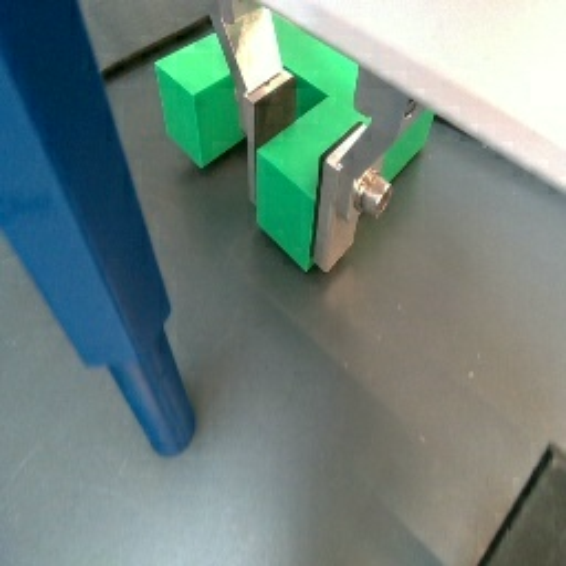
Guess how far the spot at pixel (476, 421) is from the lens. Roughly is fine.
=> Roughly 4in.
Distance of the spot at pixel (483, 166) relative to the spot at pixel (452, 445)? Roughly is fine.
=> Roughly 5in.
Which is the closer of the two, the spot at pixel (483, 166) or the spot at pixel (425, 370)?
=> Should be the spot at pixel (425, 370).
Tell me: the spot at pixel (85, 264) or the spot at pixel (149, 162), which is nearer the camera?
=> The spot at pixel (85, 264) is closer to the camera.
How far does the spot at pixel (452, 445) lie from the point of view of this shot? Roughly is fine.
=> It's about 4in away.
